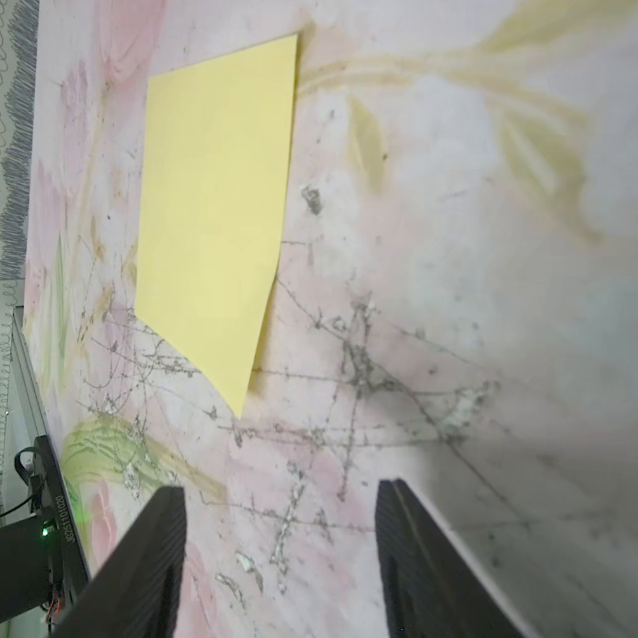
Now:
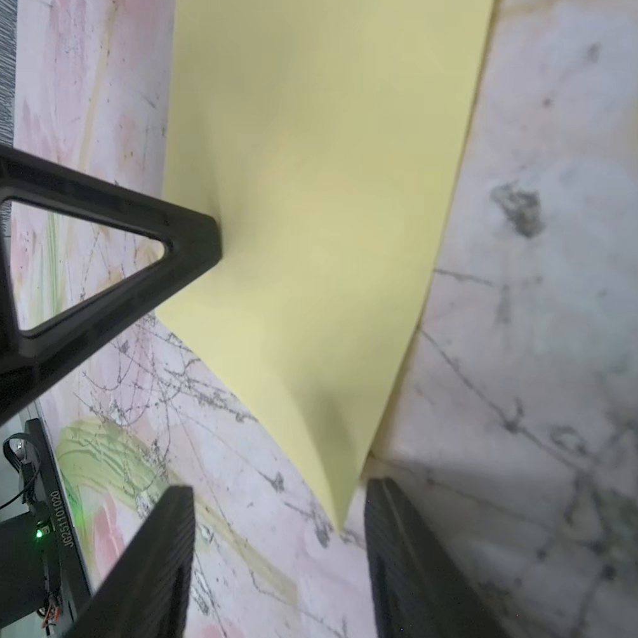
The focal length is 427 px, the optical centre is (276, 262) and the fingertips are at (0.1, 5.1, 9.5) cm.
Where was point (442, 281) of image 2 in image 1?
[285, 247]
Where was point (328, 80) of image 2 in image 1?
[228, 135]
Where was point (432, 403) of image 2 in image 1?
[284, 323]
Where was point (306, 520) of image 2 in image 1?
[229, 433]
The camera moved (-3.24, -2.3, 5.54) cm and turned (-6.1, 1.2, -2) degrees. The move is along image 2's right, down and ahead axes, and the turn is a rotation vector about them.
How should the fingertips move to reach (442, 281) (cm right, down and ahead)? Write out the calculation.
Match in image 1: (285, 247)
Lens distortion: small
With the camera's turn undone = (285, 247) rotated by (6.1, -1.2, 2) degrees = (277, 201)
Shift in x = 277 − 442 = -165 px
Pixels from centre = 277 − 276 = 1 px
Depth = (focal length × move right − pixels from centre × move ahead) ÷ shift = (427 × (-3.24) − 1 × 5.54) ÷ (-165) = (-1383.48 − 5.54) ÷ (-165) = -1389.02 ÷ (-165) = 8.4 cm
Right of the camera = (x − centre x) × depth ÷ focal length = (442 − 276) × 8.4 ÷ 427 = 3.3 cm
Down from the camera = (y − centre y) × depth ÷ focal length = (281 − 262) × 8.4 ÷ 427 = 0.4 cm
From the fingertips = (right, down, depth) − fingertips = (3.3, 0.4, 8.4) − (0.1, 5.1, 9.5) = (3.2, -4.7, -1.1) cm
Would the fingertips close on that exact spot? no
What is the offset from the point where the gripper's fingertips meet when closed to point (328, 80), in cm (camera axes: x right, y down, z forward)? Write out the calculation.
Match in image 1: (228, 135)
Lens distortion: small
With the camera's turn undone = (228, 135) rotated by (6.1, -1.2, 2) degrees = (222, 81)
Shift in x = 222 − 328 = -106 px
Pixels from centre = 222 − 276 = -54 px
Depth = (focal length × move right − pixels from centre × move ahead) ÷ shift = (427 × (-3.24) − (-54) × 5.54) ÷ (-106) = (-1383.48 − (-299.16)) ÷ (-106) = -1084.32 ÷ (-106) = 10.2 cm
Right of the camera ≈ 1.3 cm
Down from the camera ≈ -4.0 cm
From the fingertips = (right, down, depth) − fingertips = (1.3, -4.0, 10.2) − (0.1, 5.1, 9.5) = (1.2, -9.1, 0.7) cm
Would the fingertips close on that exact spot? no
